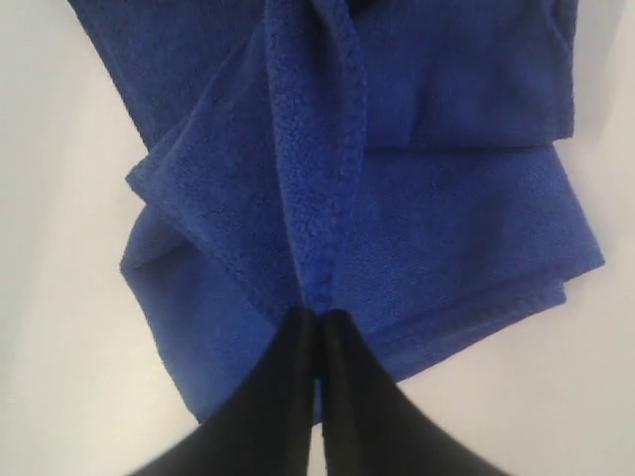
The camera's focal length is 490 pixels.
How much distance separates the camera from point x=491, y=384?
about 195mm
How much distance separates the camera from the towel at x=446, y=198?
about 182mm
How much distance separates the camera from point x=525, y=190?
about 174mm
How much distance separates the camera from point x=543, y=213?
about 172mm
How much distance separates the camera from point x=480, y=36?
about 168mm
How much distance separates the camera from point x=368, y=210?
about 186mm
